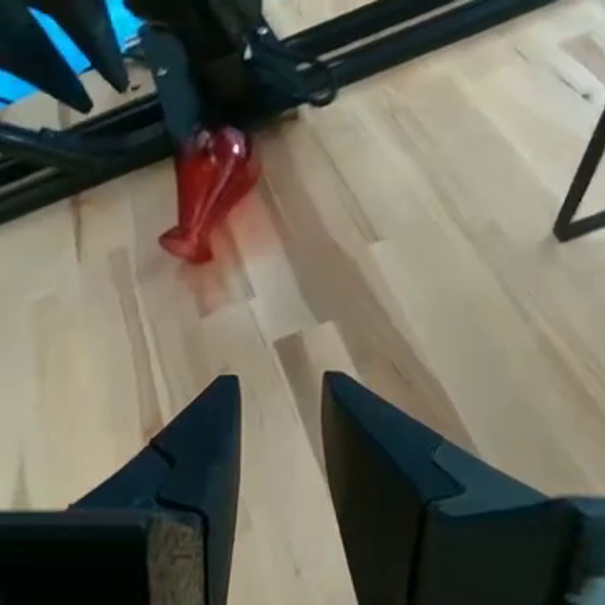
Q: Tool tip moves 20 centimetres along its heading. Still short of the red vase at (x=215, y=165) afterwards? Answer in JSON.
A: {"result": true}
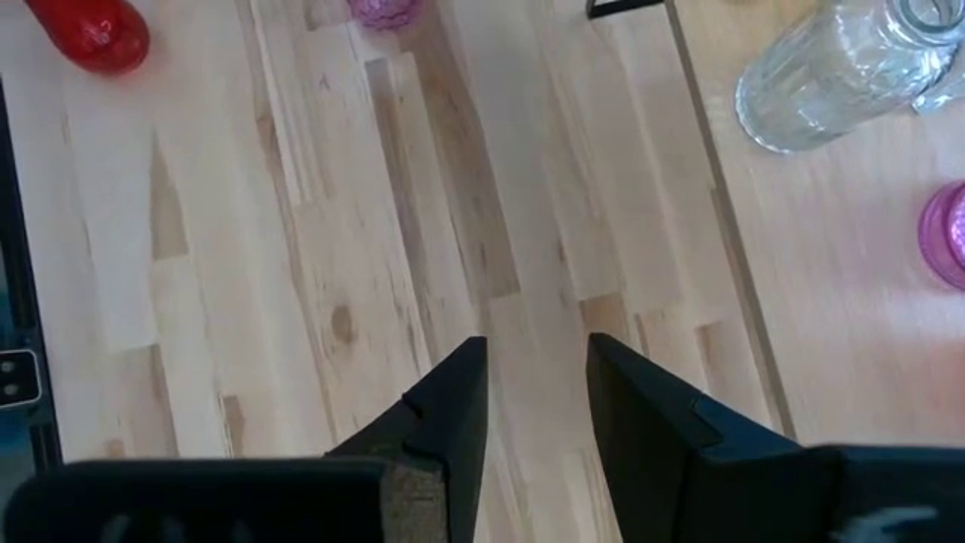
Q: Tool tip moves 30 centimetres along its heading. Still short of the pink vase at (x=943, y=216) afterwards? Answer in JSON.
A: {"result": false}
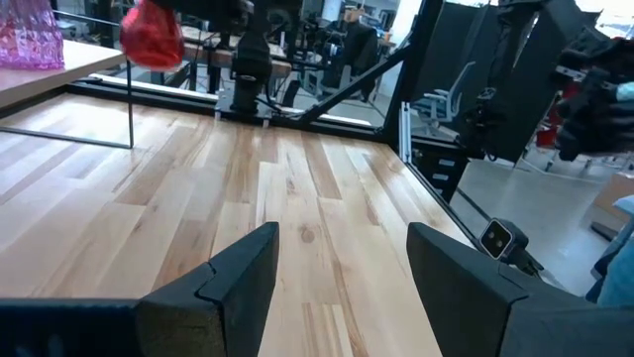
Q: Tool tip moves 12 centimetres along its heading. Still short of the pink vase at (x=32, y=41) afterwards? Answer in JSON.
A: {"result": true}
